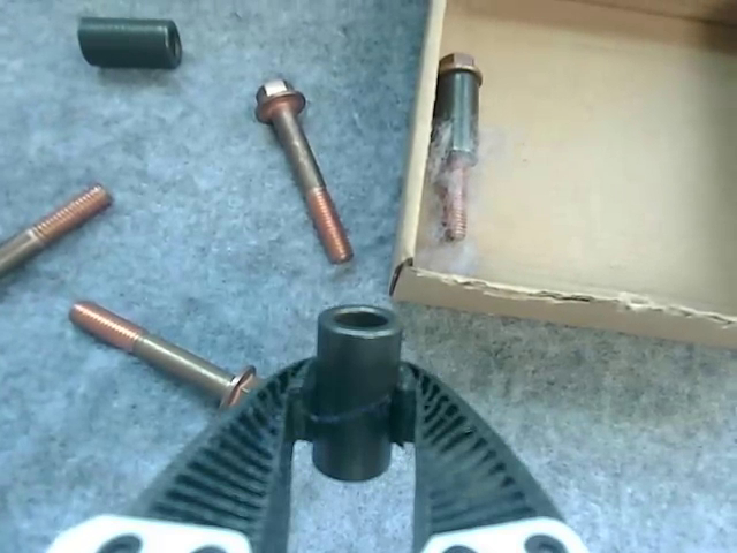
**Find the depth of the point at <565, 33>. Give it in m.**
The picture puts the point at <565, 33> at a depth of 0.23 metres.

**Say the depth of the point at <483, 468>. Give it in m.**
Relative to the camera, the point at <483, 468> sits at a depth of 0.09 metres.

**depth of the point at <582, 70>
Give it in m.**
The camera is separated from the point at <582, 70> by 0.23 metres.

**depth of the point at <97, 250>
Give it in m.**
Along the camera's viewing axis, the point at <97, 250> is 0.20 metres out.

